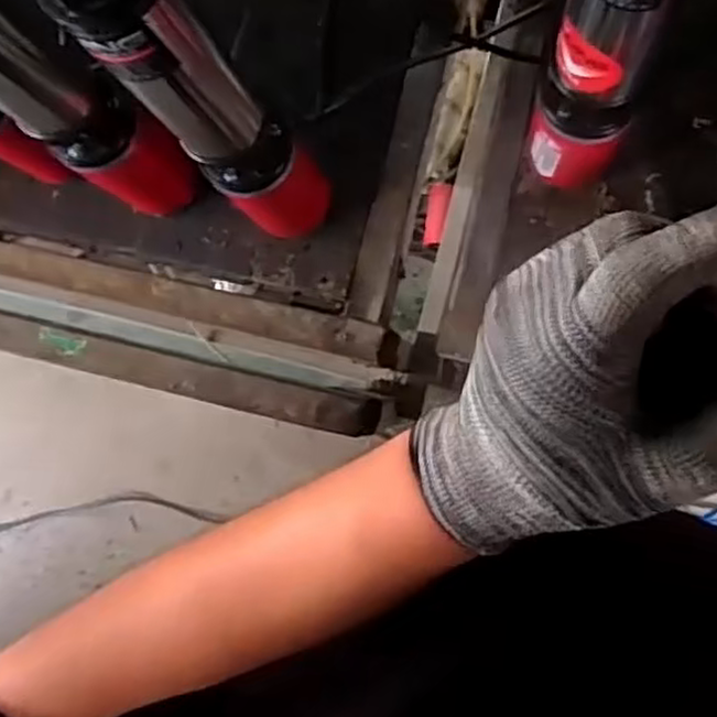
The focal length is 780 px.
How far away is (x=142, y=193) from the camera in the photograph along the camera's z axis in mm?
730

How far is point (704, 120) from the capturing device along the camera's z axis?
684 mm

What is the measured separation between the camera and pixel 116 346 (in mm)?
777

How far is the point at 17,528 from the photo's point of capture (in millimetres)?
1641

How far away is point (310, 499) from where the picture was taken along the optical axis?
36.4cm

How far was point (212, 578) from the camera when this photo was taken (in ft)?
1.202

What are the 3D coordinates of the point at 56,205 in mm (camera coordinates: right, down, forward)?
(-306, -159, 818)

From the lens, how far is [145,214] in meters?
0.777

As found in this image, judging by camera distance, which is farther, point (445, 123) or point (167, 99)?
point (445, 123)

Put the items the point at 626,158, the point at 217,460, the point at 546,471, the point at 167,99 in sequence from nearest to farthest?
the point at 546,471, the point at 167,99, the point at 626,158, the point at 217,460

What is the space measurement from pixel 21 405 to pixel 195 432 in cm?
35.0

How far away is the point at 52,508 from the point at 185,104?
1341 millimetres

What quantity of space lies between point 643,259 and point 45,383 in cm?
160.3

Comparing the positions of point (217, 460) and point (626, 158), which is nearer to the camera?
point (626, 158)

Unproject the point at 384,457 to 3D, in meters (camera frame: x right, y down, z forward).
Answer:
(0.013, 0.043, 0.349)

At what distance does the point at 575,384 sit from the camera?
0.256 meters

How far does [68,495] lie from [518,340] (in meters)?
1.551

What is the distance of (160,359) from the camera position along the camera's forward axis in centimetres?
77.3

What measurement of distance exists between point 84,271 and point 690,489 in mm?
674

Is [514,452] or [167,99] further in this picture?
[167,99]

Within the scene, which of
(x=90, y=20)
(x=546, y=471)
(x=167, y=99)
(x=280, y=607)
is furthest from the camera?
(x=167, y=99)

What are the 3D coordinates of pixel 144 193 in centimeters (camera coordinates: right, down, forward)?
(-19.6, -15.4, 73.1)

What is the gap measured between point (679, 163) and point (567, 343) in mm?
535
